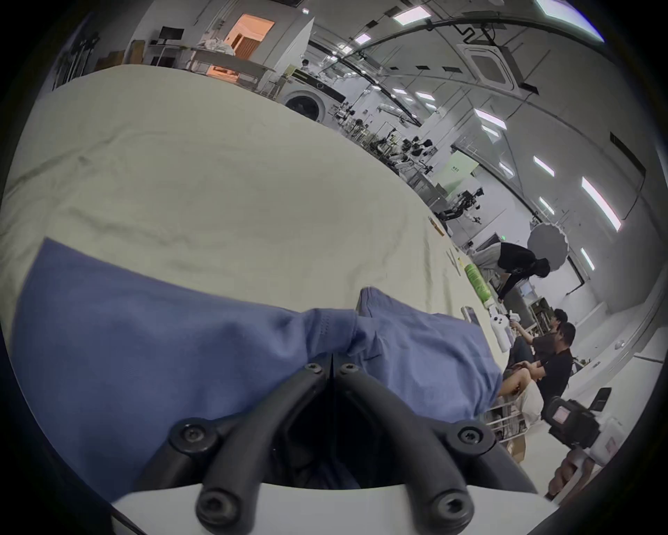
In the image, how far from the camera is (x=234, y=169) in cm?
19.6

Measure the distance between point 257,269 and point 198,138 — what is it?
0.22 meters

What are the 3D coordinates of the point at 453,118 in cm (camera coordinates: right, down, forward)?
(424.0, -531.1, 482.6)

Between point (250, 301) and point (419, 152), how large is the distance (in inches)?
212.97

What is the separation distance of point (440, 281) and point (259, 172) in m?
0.39

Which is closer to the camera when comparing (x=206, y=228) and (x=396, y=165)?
(x=206, y=228)

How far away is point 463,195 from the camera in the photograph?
3664 mm

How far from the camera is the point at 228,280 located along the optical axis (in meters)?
0.12

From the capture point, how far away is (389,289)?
242mm

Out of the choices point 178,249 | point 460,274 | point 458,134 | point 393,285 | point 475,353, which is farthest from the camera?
point 458,134

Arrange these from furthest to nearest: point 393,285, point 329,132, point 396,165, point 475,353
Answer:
point 396,165, point 329,132, point 393,285, point 475,353

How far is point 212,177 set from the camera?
16.6 cm

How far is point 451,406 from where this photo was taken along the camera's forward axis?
109mm

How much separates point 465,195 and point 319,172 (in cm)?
464.0

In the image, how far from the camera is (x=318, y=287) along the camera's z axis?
0.17m

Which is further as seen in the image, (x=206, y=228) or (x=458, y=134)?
(x=458, y=134)

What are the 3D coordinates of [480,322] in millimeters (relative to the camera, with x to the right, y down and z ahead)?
(391, 146, 422)

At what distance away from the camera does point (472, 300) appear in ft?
1.61

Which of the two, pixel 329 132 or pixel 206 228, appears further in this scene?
pixel 329 132

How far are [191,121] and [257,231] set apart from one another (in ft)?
0.85

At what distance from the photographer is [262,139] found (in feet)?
0.96

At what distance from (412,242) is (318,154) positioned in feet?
0.98

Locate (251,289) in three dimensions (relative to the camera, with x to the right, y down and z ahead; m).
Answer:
(-0.058, 0.015, 0.130)
